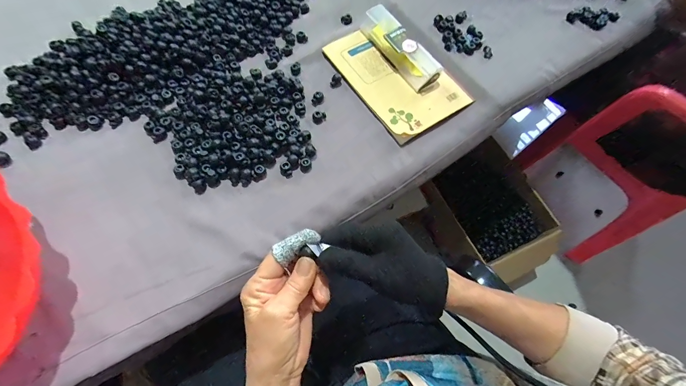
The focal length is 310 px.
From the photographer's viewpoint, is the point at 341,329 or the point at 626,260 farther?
the point at 626,260

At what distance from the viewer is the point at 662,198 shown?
690 mm

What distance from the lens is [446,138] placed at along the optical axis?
44.8 cm

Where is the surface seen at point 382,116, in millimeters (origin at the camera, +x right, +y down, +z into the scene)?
(57, -110, 448)

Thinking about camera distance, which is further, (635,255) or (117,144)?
(635,255)

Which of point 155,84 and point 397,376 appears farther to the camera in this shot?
point 155,84

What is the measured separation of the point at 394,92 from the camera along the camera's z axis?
46.6 cm

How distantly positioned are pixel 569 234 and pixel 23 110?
4.904 ft

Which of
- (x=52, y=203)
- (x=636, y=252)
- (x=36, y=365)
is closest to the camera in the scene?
(x=36, y=365)

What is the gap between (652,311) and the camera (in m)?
1.119

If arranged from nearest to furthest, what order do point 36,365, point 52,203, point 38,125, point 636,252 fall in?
point 36,365, point 52,203, point 38,125, point 636,252

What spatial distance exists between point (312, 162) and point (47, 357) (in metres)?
0.339

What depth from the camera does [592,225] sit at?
1.061 metres

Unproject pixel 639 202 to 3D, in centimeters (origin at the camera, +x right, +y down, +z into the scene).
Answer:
(70.2, 2.2, 73.3)

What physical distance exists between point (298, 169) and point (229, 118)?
11.8cm

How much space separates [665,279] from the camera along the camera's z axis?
1.052 m

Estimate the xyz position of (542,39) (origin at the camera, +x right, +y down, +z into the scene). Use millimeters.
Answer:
(399, -306, 618)

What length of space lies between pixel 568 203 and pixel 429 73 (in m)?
0.922

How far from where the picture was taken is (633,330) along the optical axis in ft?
3.849

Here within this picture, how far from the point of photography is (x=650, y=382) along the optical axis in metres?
0.256

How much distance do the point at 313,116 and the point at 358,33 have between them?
0.601ft

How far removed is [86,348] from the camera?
0.989 ft

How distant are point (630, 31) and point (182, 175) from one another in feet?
2.752
